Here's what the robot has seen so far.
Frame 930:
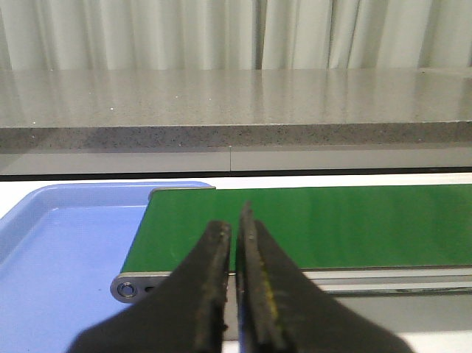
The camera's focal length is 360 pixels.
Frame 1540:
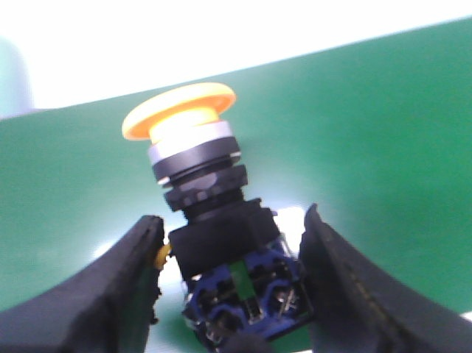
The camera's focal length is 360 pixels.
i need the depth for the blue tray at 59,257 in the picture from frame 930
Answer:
0.424 m
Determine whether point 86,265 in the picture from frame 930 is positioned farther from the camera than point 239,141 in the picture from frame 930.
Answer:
no
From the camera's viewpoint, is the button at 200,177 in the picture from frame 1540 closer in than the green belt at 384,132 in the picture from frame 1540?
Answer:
yes
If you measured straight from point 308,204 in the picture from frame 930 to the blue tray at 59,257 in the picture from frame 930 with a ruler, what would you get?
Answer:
0.293 m
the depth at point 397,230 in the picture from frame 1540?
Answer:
0.188 m
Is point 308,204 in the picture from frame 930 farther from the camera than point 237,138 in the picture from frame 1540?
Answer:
yes
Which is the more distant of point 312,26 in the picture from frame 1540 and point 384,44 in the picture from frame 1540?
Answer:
point 312,26 in the picture from frame 1540
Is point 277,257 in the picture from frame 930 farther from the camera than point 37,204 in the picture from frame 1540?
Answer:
no
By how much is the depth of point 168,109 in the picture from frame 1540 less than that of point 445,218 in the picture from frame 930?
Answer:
0.270 m
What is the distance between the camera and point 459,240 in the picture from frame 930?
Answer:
0.338 m
